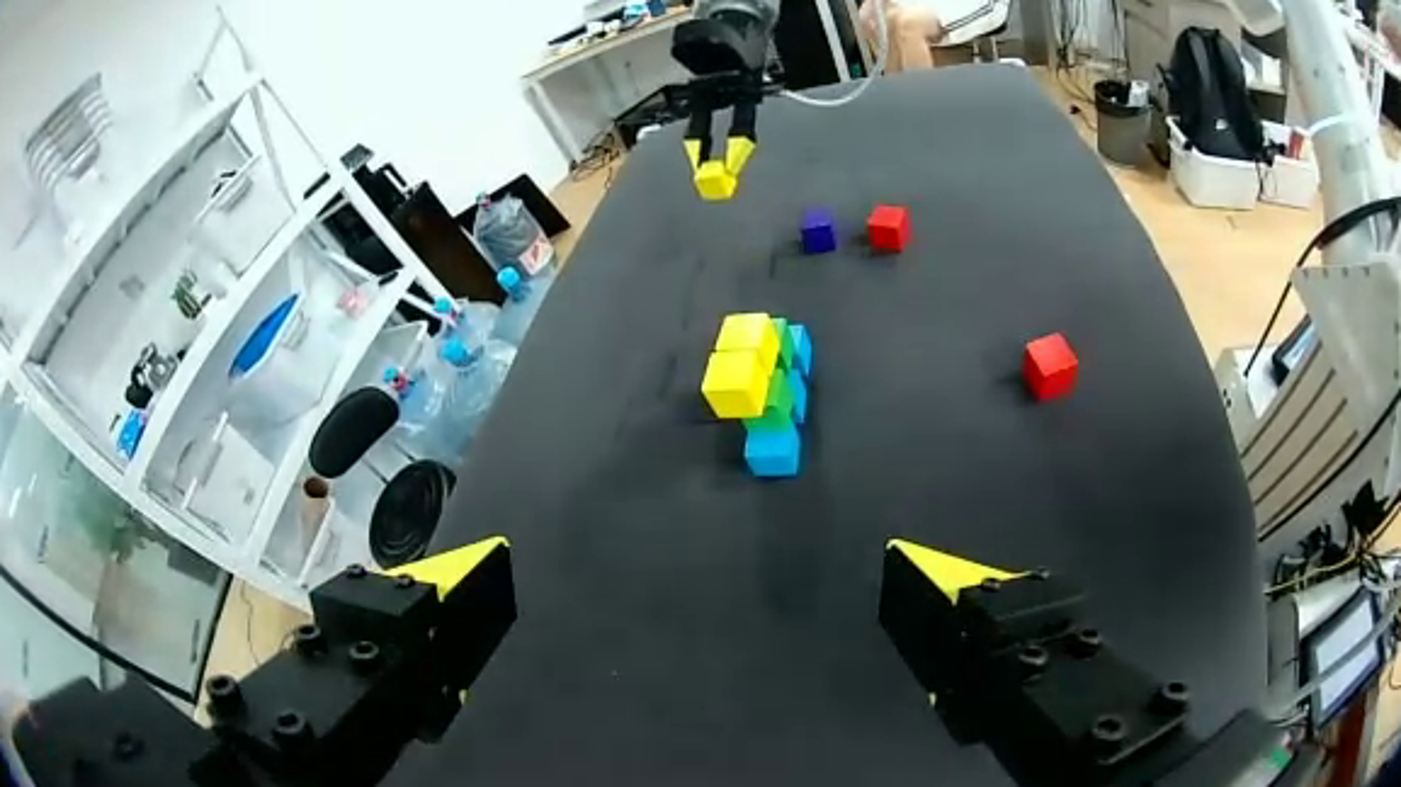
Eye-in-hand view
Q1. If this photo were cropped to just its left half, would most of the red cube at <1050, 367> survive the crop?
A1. no

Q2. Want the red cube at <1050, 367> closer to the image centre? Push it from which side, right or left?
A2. right

